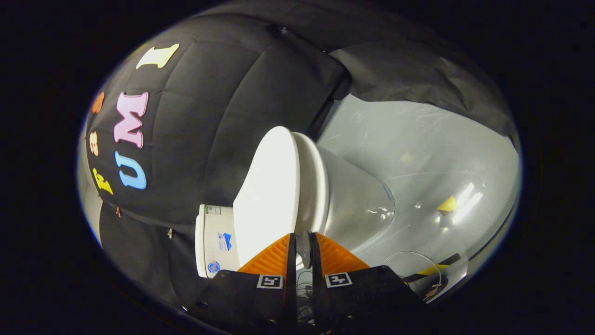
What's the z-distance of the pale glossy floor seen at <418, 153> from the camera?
42.0 centimeters.
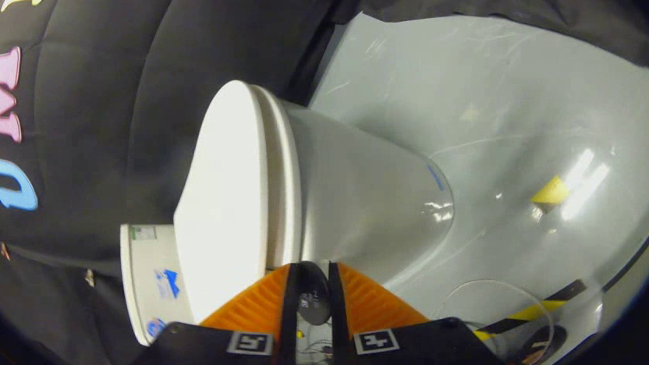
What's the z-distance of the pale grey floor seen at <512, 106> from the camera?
37.4 centimeters.
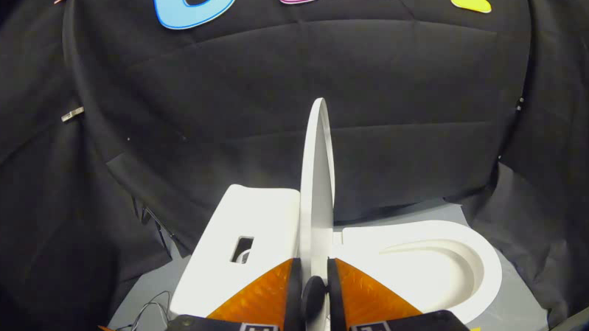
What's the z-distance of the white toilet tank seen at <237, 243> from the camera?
41.4 centimeters.
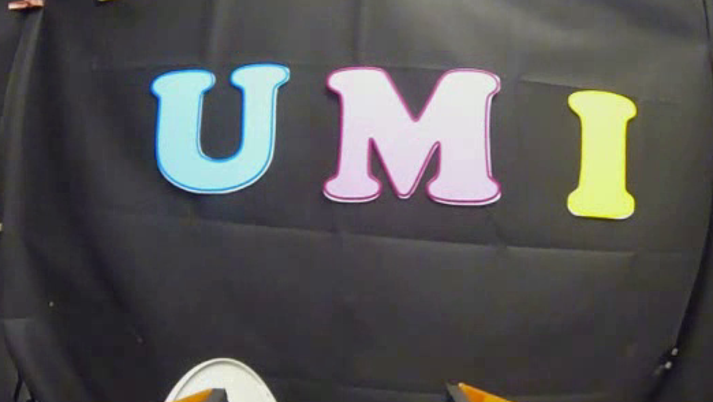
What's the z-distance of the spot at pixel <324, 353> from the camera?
88.7 centimeters.
